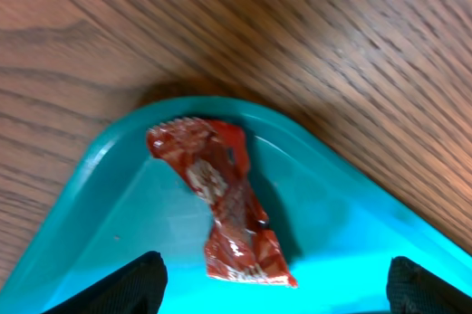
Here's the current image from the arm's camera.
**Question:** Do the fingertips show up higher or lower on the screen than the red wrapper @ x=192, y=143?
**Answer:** lower

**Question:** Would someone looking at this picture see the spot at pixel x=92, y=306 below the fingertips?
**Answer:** yes

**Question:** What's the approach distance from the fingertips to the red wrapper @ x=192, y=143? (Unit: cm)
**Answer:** 0.6 cm

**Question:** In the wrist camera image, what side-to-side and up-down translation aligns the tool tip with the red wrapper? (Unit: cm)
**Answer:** 2.3 cm to the left and 4.1 cm up

